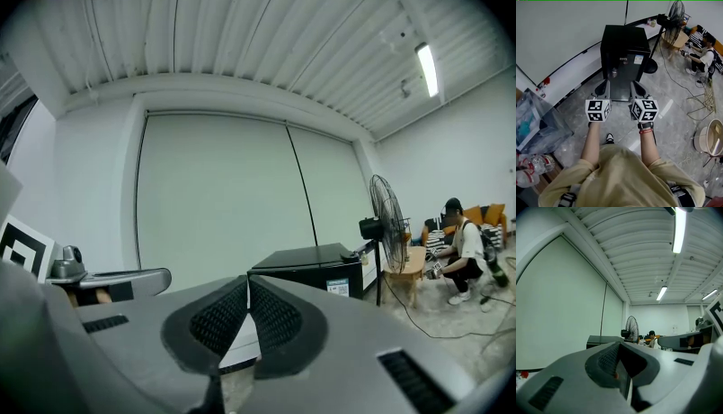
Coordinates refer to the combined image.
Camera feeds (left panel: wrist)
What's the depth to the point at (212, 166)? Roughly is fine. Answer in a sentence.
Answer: Looking through the camera, the point at (212, 166) is about 50 in away.
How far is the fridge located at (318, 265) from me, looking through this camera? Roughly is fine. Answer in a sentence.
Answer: The range from the camera to the fridge located at (318, 265) is 16 in.
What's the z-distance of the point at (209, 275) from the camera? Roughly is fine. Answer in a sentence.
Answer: The z-distance from the camera to the point at (209, 275) is 40 in.
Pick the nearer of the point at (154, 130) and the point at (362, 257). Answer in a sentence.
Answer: Weighing the point at (154, 130) against the point at (362, 257) for camera distance, the nearer is the point at (154, 130).
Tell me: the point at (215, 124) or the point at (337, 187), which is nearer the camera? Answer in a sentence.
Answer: In the comparison between the point at (215, 124) and the point at (337, 187), the closer to the camera is the point at (215, 124).
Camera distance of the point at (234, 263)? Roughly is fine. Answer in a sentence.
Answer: The distance between the lens and the point at (234, 263) is 45 in.
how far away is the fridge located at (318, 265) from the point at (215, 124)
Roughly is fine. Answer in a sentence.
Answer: The 3D distance between the point at (215, 124) and the fridge located at (318, 265) comes to 65 in.
